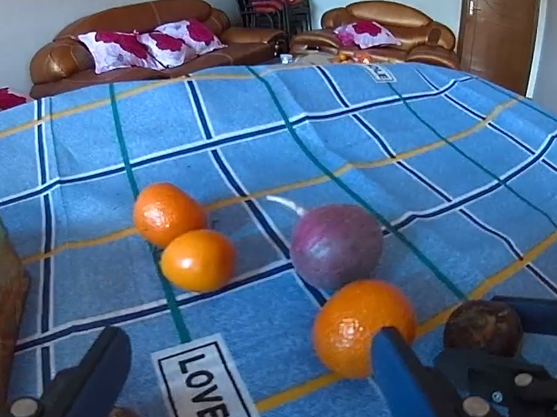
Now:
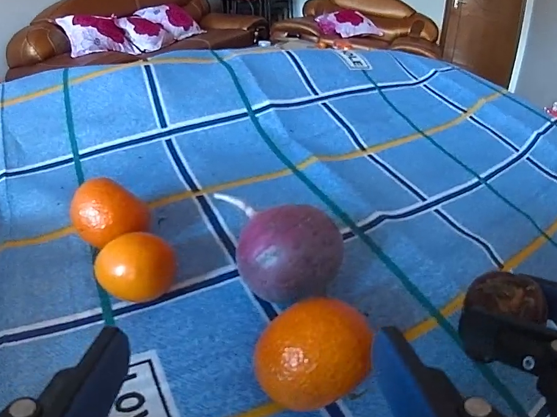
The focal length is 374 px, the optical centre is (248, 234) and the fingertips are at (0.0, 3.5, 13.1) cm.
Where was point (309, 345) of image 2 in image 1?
[364, 315]
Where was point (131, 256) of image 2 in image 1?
[198, 251]
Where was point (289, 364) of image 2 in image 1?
[347, 333]
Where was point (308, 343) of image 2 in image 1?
[363, 313]
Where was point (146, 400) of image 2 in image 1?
[214, 377]
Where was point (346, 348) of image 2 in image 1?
[395, 319]
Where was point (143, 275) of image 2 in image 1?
[210, 267]
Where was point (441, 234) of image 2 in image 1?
[466, 230]
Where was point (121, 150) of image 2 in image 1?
[170, 160]
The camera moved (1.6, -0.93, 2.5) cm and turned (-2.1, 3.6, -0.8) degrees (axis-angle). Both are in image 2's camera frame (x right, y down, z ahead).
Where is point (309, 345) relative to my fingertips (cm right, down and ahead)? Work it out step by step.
Match in image 1: (364, 315)
Lens distortion: small
With the camera's turn undone = (364, 315) rotated by (2.1, -3.6, 0.8) degrees = (337, 301)
Shift in y = 301 − 345 = -44 px
Pixels from centre = 301 − 234 = 67 px
Depth = (focal length × move down − pixels from centre × move ahead) ÷ shift = (374 × (-0.93) − 67 × 2.5) ÷ (-44) = (-347.82 − 167.5) ÷ (-44) = -515.32 ÷ (-44) = 11.7 cm
Right of the camera ≈ 2.0 cm
Down from the camera ≈ 3.6 cm
Offset = (right, down, depth) − fingertips = (2.0, 3.6, 11.7) − (0.0, 3.5, 13.1) = (2.0, 0.1, -1.4) cm
Between the fingers? yes
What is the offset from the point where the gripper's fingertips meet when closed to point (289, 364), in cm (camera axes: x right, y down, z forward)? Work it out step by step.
Match in image 1: (347, 333)
Lens distortion: small
With the camera's turn undone = (347, 333) rotated by (2.1, -3.6, 0.8) degrees = (320, 318)
Shift in y = 318 − 364 = -46 px
Pixels from centre = 318 − 234 = 84 px
Depth = (focal length × move down − pixels from centre × move ahead) ÷ shift = (374 × (-0.93) − 84 × 2.5) ÷ (-46) = (-347.82 − 210) ÷ (-46) = -557.82 ÷ (-46) = 12.1 cm
Right of the camera ≈ 1.4 cm
Down from the camera ≈ 4.4 cm
Offset = (right, down, depth) − fingertips = (1.4, 4.4, 12.1) − (0.0, 3.5, 13.1) = (1.4, 0.9, -1.0) cm
Between the fingers? yes
